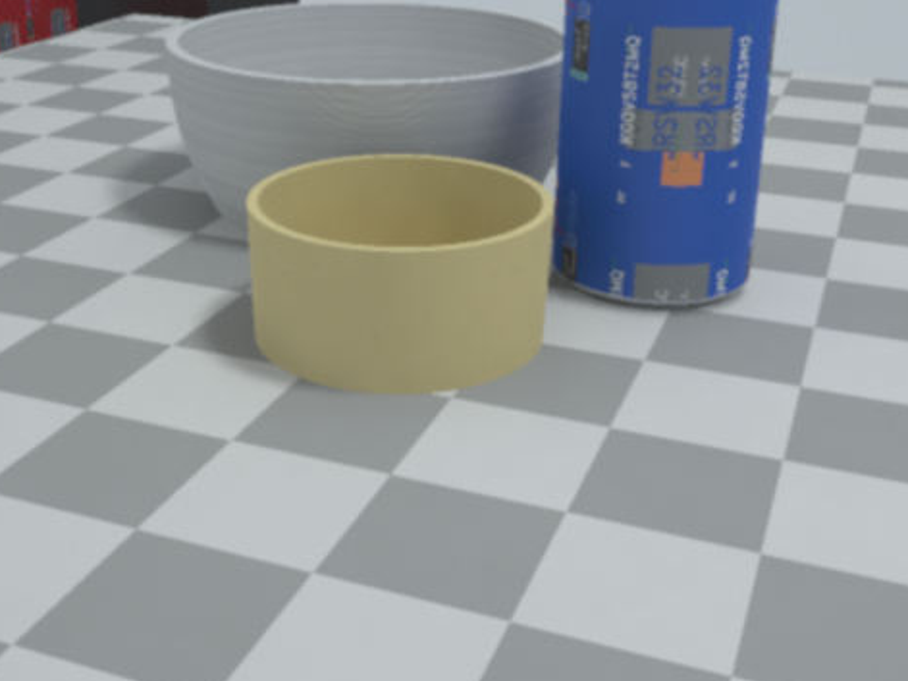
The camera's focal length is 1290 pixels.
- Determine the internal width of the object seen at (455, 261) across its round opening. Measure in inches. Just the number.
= 3.3
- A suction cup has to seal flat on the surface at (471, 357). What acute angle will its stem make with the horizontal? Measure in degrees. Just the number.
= 2
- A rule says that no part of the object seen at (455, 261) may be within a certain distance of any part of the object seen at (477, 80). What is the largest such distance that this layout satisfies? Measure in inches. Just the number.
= 0.4
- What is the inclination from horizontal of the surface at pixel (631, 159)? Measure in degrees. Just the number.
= 90
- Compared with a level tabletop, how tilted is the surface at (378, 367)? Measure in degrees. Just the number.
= 88
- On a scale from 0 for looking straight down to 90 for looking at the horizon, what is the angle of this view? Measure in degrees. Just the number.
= 65
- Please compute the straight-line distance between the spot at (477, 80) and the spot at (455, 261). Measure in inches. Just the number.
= 4.3
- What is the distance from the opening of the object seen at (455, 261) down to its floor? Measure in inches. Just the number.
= 1.3
